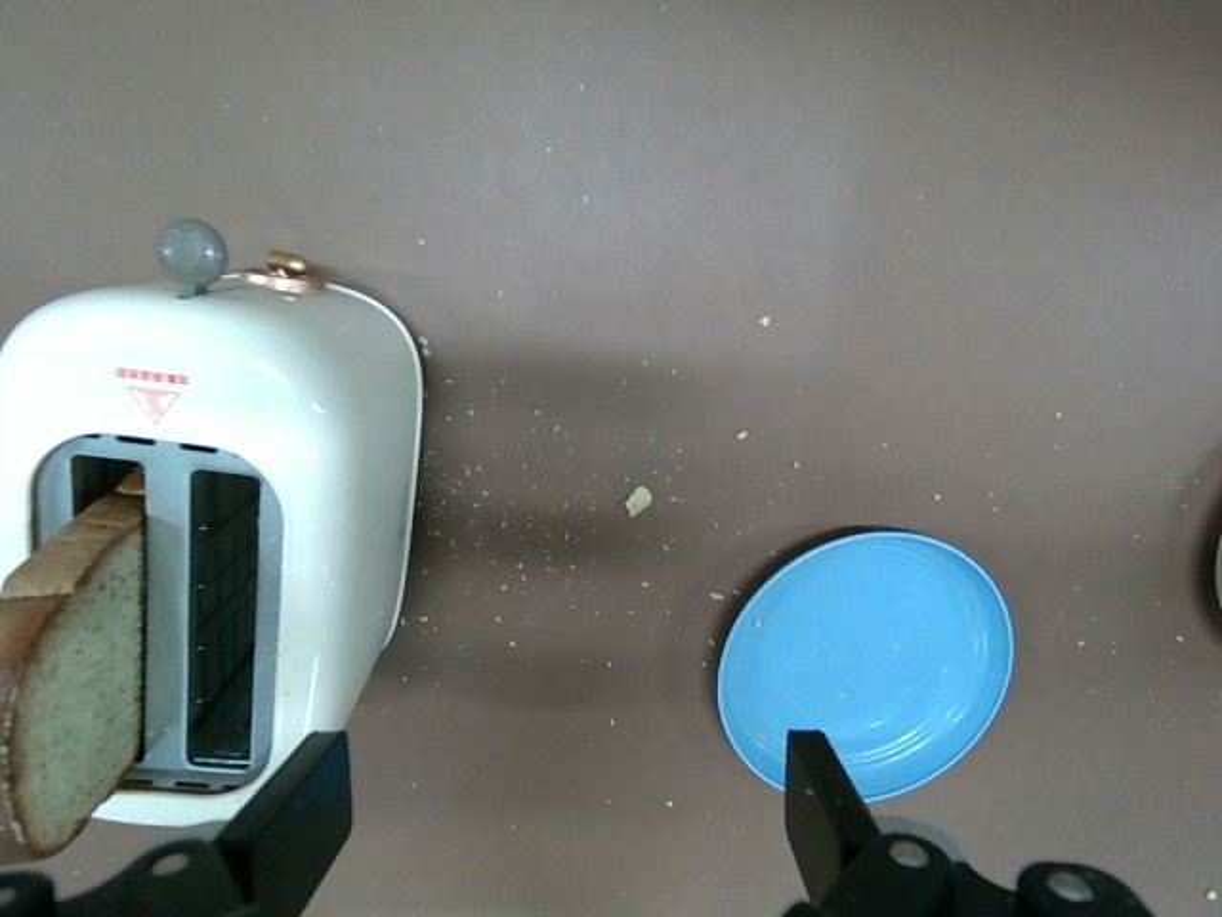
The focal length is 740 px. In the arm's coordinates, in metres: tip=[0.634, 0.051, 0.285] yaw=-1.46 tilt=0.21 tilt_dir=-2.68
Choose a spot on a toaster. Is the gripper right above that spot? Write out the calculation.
Toaster: pixel (304, 459)
Spot straight below the gripper: (563, 433)
Error right in the picture ≈ -0.095 m
Error up in the picture ≈ 0.033 m (as if seen from straight overhead; perspective puts the point's pixel below the landing spot)
Picture right, in the arm's axes = (cos(yaw), sin(yaw)) = (cos(-1.46), sin(-1.46)) = (0.111, -0.994)
Picture up, in the arm's axes = (-sin(yaw), cos(yaw)) = (0.994, 0.111)
Move = error right · picture right + error up · picture up = -0.095 · (0.111, -0.994) + 0.033 · (0.994, 0.111) = (0.022, 0.098) m
Goal = tip + move = (0.634, 0.051) + (0.022, 0.098) = (0.656, 0.149) m
Length of the move = √(0.022² + 0.098²) = 0.100 m
Lined up (within 0.02 m)? 0.100 ≥ 0.02, so no
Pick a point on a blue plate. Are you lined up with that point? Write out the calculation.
Blue plate: pixel (869, 660)
Spot straight below the gripper: (563, 433)
Error right in the picture ≈ 0.200 m
Error up in the picture ≈ -0.162 m
Picture right, in the arm's axes = (cos(yaw), sin(yaw)) = (cos(-1.46), sin(-1.46)) = (0.111, -0.994)
Picture up, in the arm's axes = (-sin(yaw), cos(yaw)) = (0.994, 0.111)
Move = error right · picture right + error up · picture up = 0.200 · (0.111, -0.994) + (-0.162) · (0.994, 0.111) = (-0.139, -0.217) m
Goal = tip + move = (0.634, 0.051) + (-0.139, -0.217) = (0.495, -0.166) m
Length of the move = √((-0.139)² + (-0.217)²) = 0.258 m
Lined up (within 0.02 m)? 0.258 ≥ 0.02, so no
